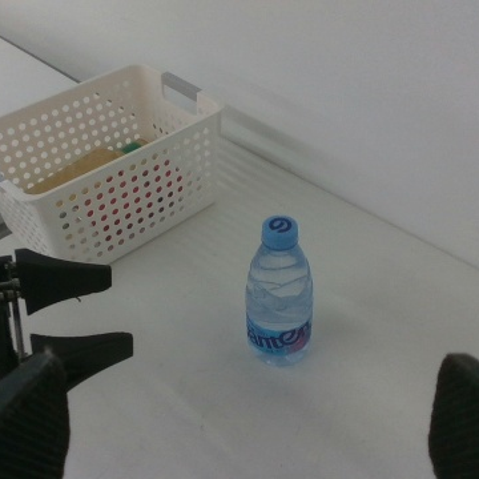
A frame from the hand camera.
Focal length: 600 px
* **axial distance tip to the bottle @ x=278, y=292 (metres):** 0.379
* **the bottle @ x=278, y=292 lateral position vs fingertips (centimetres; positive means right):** +4.5
